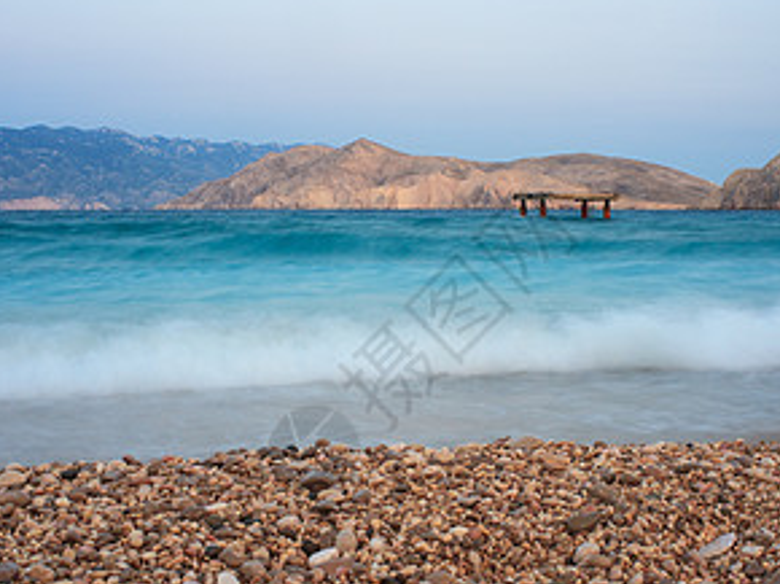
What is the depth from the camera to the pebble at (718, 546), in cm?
260.0
